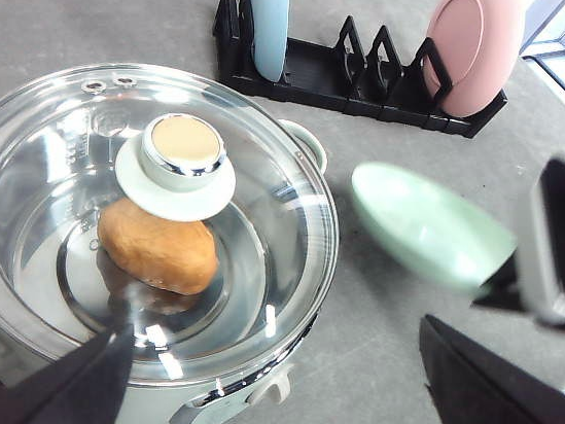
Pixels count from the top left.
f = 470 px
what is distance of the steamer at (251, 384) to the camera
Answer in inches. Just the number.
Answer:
10.9
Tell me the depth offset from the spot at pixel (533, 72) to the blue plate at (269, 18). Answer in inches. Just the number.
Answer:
-17.8
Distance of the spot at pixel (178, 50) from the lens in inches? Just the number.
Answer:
24.1
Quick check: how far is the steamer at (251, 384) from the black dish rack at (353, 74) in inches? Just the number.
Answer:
20.0
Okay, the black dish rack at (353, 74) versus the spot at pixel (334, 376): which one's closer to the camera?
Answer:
spot at pixel (334, 376)
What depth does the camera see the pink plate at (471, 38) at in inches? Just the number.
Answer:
24.2
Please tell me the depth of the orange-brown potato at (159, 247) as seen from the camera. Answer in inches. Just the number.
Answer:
13.1
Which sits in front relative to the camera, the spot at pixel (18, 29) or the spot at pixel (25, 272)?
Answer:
spot at pixel (25, 272)
